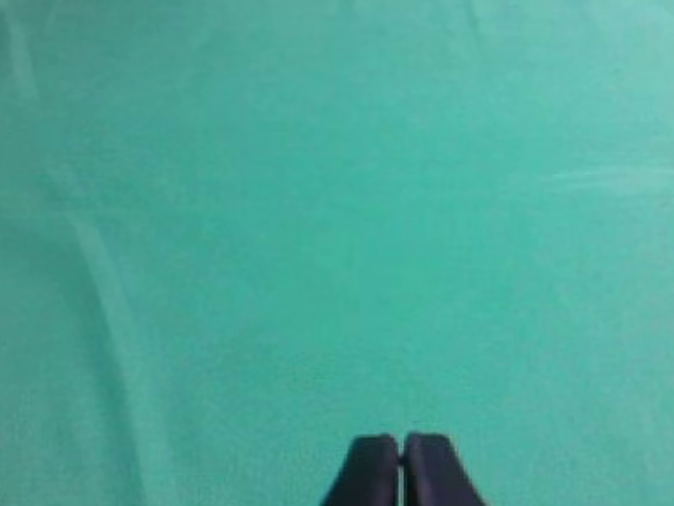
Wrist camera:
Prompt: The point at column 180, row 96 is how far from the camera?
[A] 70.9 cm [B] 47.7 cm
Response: B

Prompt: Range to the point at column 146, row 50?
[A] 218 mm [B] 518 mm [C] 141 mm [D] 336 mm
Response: B

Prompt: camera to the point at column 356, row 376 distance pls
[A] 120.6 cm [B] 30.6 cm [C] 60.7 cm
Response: B

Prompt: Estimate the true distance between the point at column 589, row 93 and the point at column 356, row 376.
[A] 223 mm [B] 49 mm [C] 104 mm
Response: A

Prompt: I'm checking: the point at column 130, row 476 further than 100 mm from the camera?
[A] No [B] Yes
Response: B

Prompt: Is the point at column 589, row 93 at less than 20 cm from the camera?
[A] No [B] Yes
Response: A

